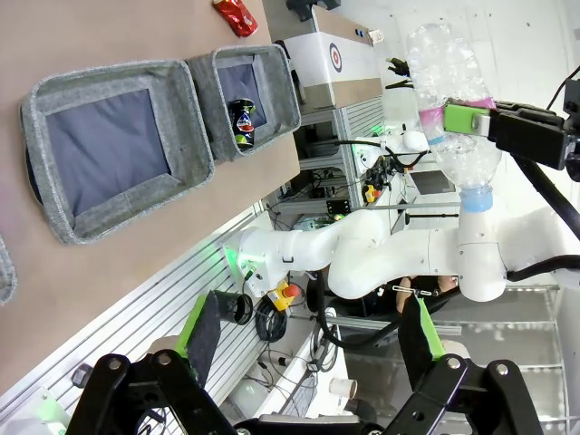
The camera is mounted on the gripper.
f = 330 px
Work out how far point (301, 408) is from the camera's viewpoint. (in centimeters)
101.9

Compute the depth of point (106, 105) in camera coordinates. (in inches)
17.4

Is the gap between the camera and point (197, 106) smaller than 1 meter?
Yes

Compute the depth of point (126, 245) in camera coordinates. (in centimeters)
49.4

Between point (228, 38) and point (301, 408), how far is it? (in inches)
45.2

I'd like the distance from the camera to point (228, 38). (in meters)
0.699

